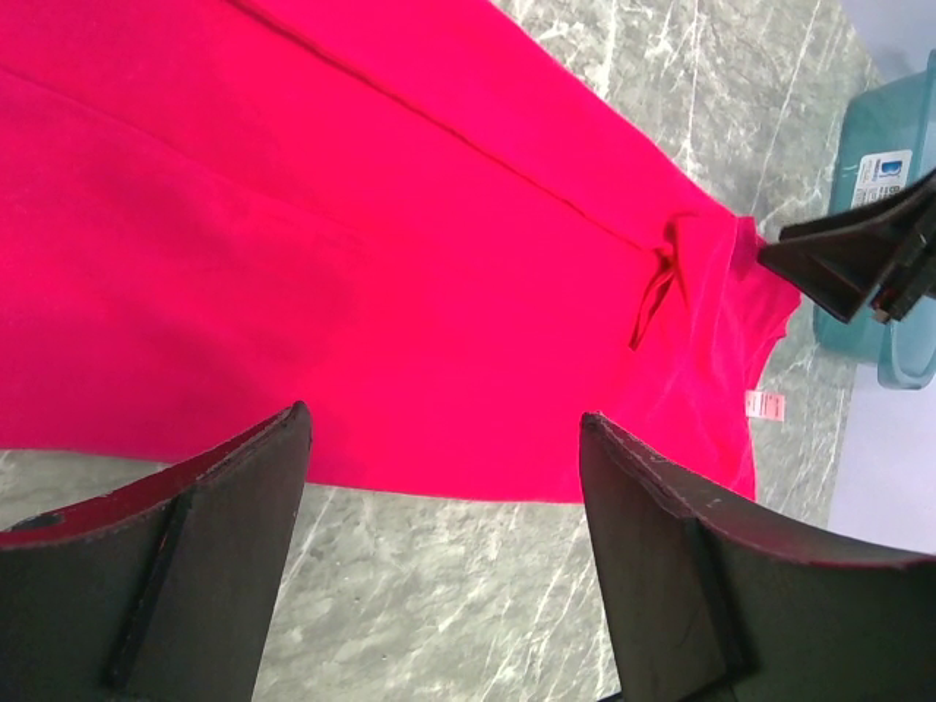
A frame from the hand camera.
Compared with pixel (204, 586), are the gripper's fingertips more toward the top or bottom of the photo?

Top.

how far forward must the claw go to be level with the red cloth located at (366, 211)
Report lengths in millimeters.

Roughly 145 millimeters.

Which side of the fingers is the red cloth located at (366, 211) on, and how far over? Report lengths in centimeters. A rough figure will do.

4 centimeters to the left.

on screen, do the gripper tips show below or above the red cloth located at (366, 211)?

Below.

